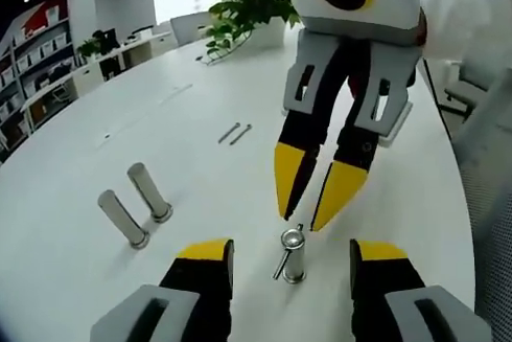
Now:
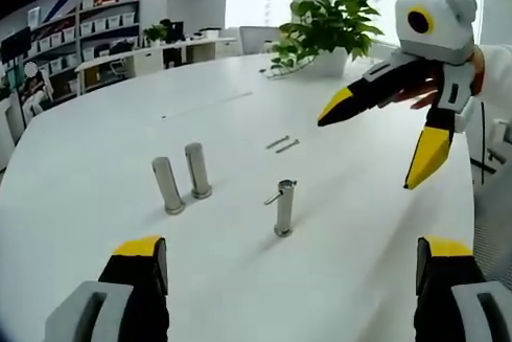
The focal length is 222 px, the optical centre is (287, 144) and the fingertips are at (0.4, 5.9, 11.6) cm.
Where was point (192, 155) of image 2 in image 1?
[137, 178]
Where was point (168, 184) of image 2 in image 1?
[122, 218]
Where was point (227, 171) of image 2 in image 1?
[182, 180]
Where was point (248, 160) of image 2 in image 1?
[201, 162]
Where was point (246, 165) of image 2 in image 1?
[200, 169]
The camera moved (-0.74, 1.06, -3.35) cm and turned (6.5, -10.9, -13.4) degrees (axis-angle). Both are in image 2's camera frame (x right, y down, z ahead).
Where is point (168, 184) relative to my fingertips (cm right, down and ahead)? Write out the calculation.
Match in image 1: (122, 218)
Lens distortion: too large to triangulate
Depth ~ 20.2 cm
Right of the camera ~ -12.4 cm
Down from the camera ~ 4.1 cm
Offset = (right, down, depth) - fingertips = (-12.4, 4.1, 20.2) - (0.4, 5.9, 11.6) = (-12.8, -1.8, 8.6) cm
Would the fingertips close on that exact spot? no
